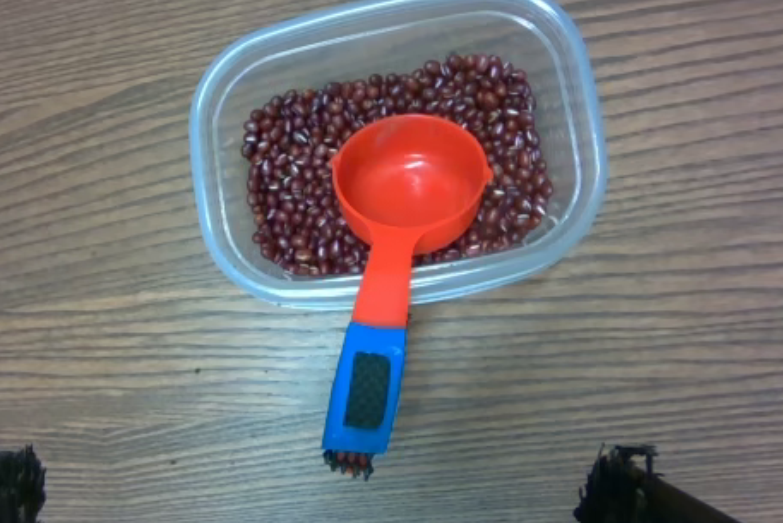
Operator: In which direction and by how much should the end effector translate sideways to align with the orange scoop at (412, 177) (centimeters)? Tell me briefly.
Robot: 4.2 centimetres to the right.
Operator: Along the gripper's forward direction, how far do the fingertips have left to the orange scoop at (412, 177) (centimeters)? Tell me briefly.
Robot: 18.3 centimetres in the pointing direction.
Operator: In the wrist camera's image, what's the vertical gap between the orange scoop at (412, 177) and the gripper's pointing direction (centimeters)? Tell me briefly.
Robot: Approximately 0.6 centimetres up.
